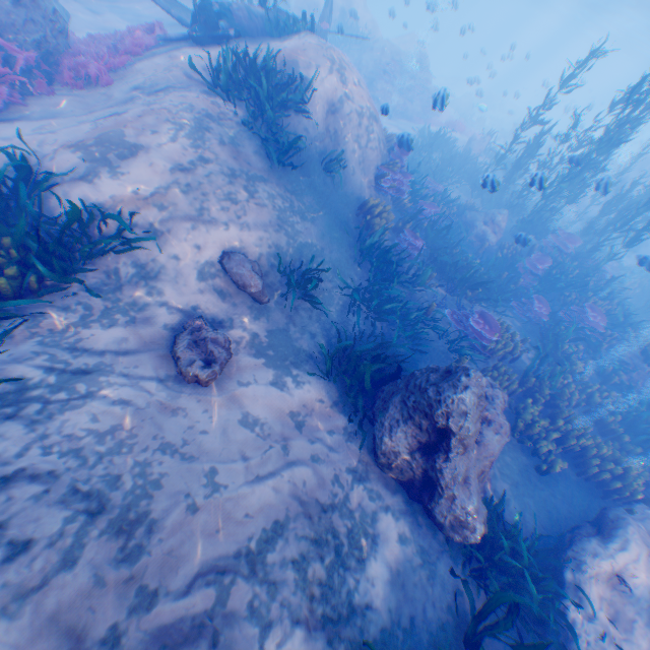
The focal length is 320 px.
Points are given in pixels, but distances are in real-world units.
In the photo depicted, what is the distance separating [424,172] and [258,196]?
12.3 m

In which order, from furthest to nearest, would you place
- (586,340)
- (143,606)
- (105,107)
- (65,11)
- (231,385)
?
(65,11)
(586,340)
(105,107)
(231,385)
(143,606)

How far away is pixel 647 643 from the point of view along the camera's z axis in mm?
5457

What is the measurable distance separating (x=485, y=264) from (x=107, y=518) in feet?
44.8

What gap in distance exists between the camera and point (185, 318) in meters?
6.20

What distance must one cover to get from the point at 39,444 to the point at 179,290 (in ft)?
11.0

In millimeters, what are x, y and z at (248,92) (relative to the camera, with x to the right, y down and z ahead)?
(-1998, -6047, 8469)

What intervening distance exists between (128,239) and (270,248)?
289cm

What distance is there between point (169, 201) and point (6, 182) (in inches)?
112

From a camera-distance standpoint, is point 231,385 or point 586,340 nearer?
point 231,385

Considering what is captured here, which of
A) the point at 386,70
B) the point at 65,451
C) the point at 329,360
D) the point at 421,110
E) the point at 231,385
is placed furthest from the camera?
the point at 421,110

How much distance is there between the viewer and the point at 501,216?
46.0ft

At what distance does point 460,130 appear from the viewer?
22.9 metres

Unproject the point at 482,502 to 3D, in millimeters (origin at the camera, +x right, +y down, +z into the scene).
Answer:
(2815, 3159, 5793)

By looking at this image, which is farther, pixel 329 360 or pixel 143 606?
pixel 329 360

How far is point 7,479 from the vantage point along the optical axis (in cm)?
321

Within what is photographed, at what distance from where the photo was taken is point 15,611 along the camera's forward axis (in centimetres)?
247

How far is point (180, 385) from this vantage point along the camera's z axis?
520 centimetres

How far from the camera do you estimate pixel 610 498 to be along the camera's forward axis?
774 cm

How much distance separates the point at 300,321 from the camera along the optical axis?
7492 millimetres

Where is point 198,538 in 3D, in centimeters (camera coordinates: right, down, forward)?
(-137, 232, 353)

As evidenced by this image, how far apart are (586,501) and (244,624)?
811 cm

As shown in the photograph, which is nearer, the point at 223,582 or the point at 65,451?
the point at 223,582
